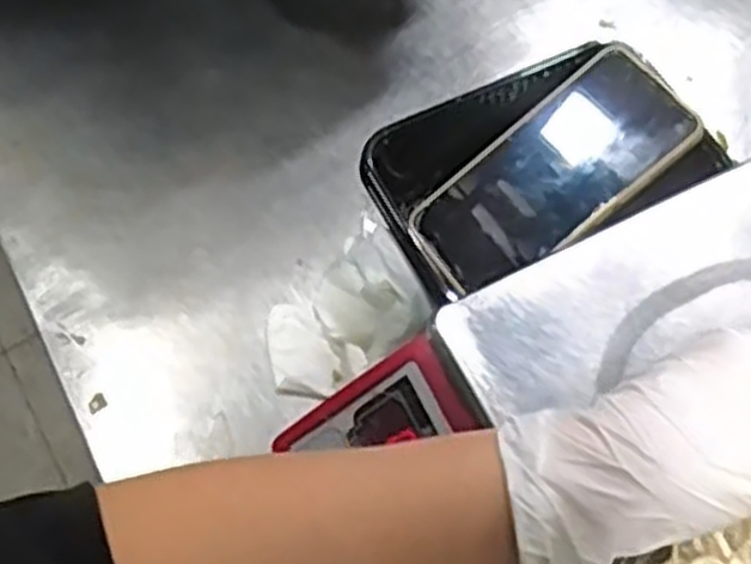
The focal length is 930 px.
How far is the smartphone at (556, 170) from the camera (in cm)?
52.2
